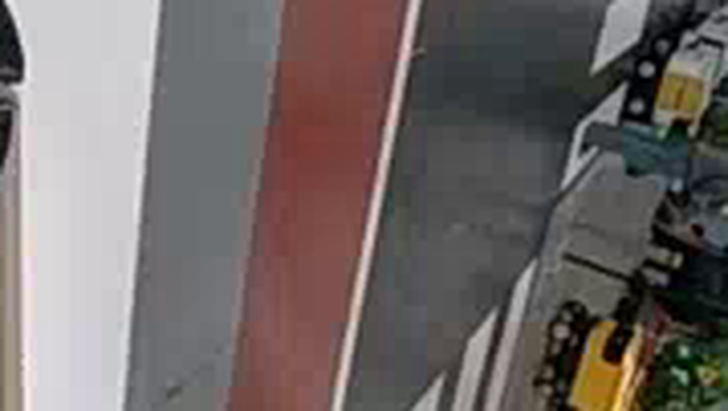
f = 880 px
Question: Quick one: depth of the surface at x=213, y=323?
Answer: Around 249.2 centimeters

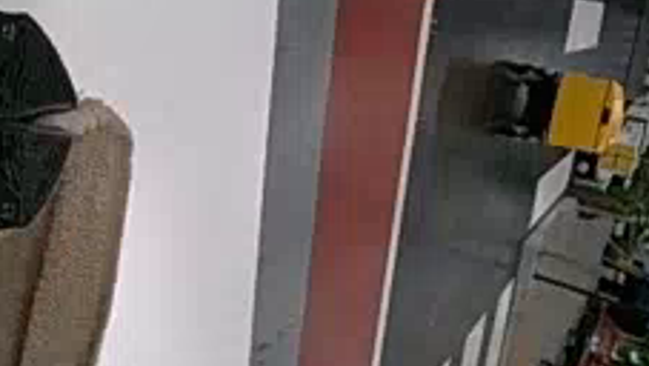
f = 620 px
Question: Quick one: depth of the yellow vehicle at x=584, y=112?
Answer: Around 447.0 centimeters

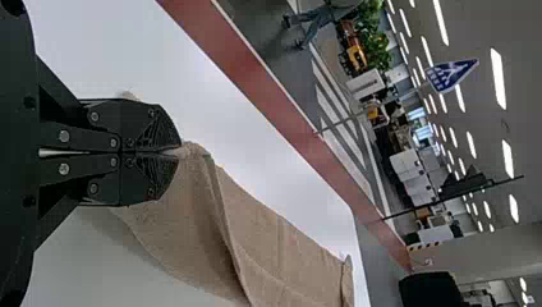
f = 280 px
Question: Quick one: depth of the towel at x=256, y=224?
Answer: Around 50.0 centimeters

